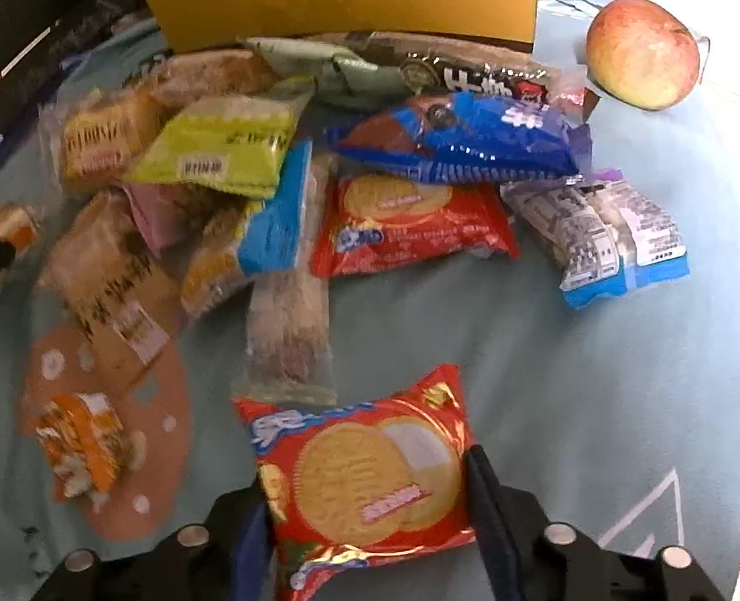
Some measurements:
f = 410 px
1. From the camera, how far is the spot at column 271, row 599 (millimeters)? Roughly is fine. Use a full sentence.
The camera is separated from the spot at column 271, row 599 by 111 mm.
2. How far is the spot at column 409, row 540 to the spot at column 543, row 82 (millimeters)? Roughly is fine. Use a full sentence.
Measured in 3D, the distance from the spot at column 409, row 540 to the spot at column 543, row 82 is 204 mm.
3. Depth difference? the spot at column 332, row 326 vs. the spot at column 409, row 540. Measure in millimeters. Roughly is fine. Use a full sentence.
Taking the spot at column 409, row 540 as the reference, the spot at column 332, row 326 is farther away by 73 mm.
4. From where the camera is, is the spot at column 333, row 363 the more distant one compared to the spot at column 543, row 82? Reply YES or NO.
NO
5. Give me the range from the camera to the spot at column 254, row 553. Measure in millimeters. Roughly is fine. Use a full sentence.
In this image, the depth of the spot at column 254, row 553 is roughly 74 mm.
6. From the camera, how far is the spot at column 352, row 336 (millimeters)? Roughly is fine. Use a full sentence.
The spot at column 352, row 336 is at a depth of 156 mm.
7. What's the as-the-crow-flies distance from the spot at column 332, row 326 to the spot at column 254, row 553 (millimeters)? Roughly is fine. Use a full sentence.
The 3D distance between the spot at column 332, row 326 and the spot at column 254, row 553 comes to 97 mm.
